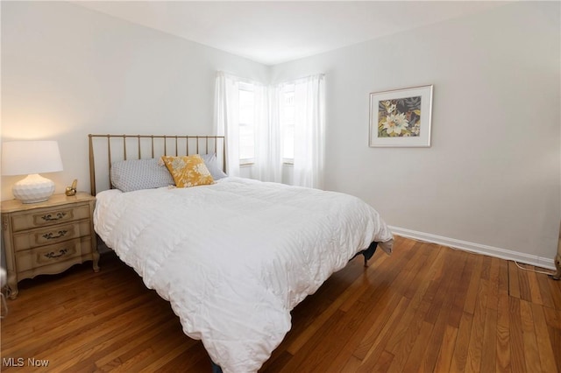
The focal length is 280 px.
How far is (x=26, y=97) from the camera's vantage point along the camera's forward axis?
238cm

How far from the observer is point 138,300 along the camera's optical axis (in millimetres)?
2064

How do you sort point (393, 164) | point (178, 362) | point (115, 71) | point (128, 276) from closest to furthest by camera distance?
point (178, 362) < point (128, 276) < point (115, 71) < point (393, 164)

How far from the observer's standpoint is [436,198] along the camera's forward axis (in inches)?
125

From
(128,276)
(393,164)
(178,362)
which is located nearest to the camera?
(178,362)

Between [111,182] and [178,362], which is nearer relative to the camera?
[178,362]

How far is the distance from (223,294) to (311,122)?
10.5ft

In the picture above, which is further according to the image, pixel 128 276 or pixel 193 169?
pixel 193 169

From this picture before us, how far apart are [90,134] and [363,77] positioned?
315 centimetres

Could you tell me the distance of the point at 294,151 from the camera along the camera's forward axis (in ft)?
14.1

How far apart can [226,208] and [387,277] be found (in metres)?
1.51

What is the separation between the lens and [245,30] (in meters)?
3.15

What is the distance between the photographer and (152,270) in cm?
155

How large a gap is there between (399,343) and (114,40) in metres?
3.57

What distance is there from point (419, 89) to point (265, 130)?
7.46 feet

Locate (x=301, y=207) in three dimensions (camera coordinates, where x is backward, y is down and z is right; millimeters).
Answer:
(-2070, 152, 158)

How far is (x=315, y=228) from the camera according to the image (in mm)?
1724

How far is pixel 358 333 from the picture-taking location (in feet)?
5.68

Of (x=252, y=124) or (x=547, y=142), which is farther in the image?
(x=252, y=124)

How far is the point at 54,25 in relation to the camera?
2471mm

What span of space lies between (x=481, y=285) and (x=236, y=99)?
3.51 m

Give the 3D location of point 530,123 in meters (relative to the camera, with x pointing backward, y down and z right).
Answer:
(-2.59, -0.58, 2.31)

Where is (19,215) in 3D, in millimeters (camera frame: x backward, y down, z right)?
(-2076, 217, -1929)
